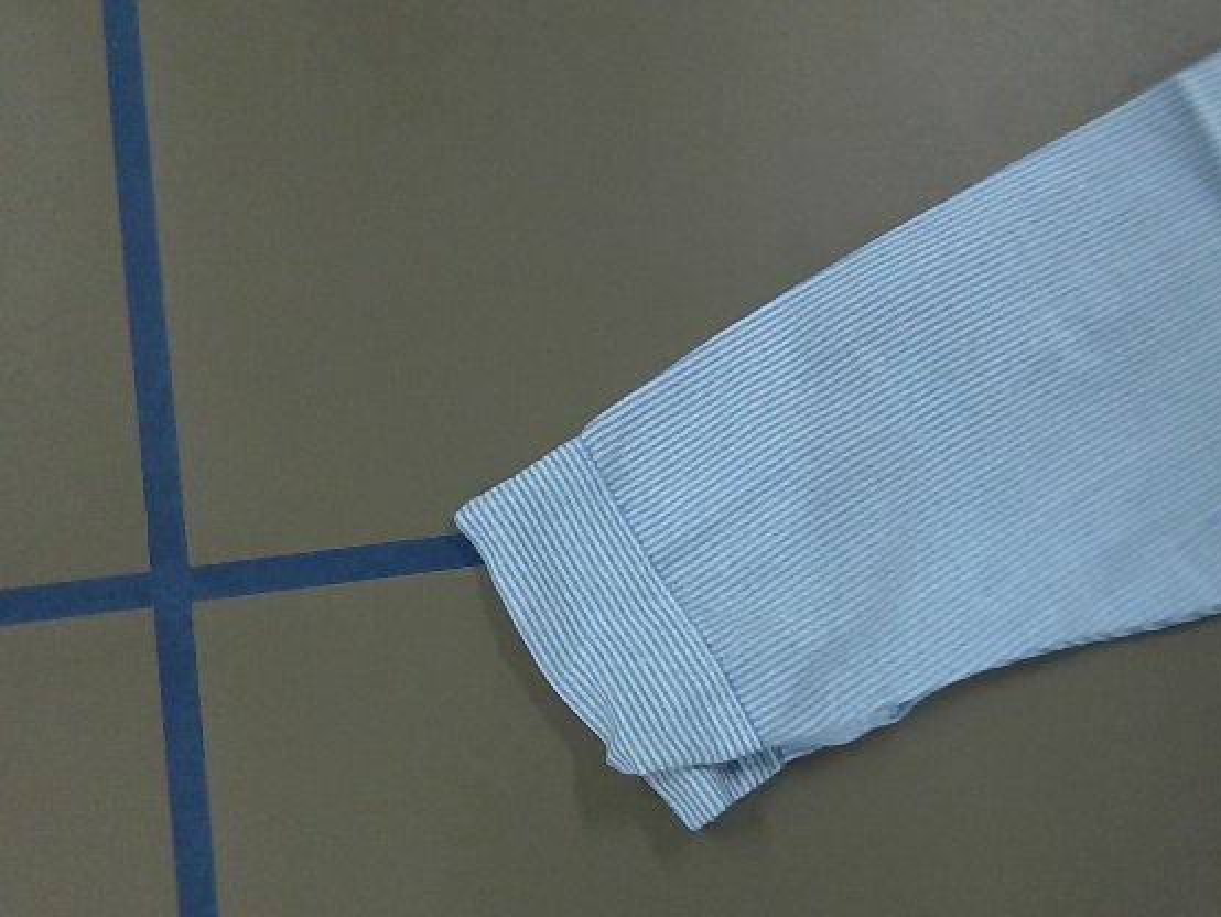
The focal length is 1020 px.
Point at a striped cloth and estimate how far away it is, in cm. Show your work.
Position in the image: (1094, 402)
Edge pixels: (910, 220), (1133, 631)
Size in pixels = √((1133 − 910)² + (631 − 220)²) = 468 px
Real size ≈ 15.0 cm
Depth = focal length × real size / size in pixels = 1020 × 15.0 / 468 = 32.7 cm
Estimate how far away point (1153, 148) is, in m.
0.351
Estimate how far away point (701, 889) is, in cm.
30.0
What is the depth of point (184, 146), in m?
0.301
